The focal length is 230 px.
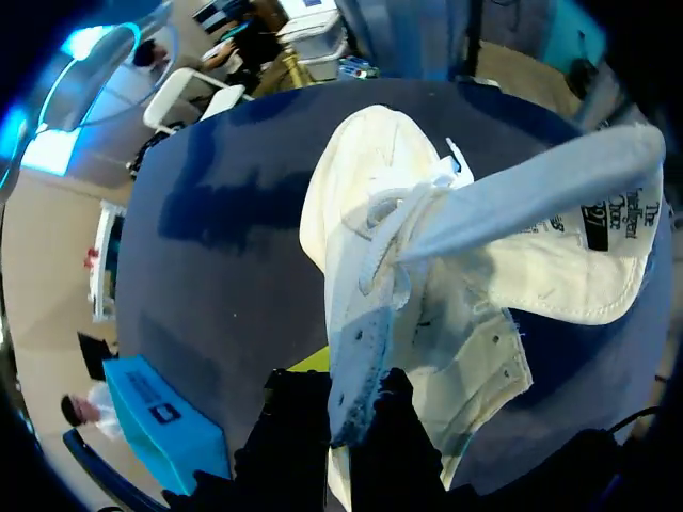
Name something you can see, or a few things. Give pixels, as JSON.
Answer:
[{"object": "shoe", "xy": [427, 246]}]

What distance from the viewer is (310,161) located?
0.942 feet

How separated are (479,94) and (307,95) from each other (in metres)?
0.281

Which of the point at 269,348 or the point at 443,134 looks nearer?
the point at 443,134

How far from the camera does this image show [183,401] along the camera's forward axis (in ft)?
1.059

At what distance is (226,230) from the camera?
32.1 centimetres

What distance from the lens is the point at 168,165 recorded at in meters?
0.437

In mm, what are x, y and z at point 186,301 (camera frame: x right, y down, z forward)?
(-282, 74, 342)

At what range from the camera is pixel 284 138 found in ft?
1.010

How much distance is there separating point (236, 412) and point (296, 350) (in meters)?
0.186

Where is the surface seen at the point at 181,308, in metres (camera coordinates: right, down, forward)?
(-0.298, 0.090, 0.345)

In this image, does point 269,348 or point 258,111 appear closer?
point 269,348

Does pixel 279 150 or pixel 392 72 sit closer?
pixel 279 150

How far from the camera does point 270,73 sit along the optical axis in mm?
1457

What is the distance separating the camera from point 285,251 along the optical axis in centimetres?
28.3

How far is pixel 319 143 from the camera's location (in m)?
0.286

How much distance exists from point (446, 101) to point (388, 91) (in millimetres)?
88

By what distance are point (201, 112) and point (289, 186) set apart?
5.666 feet
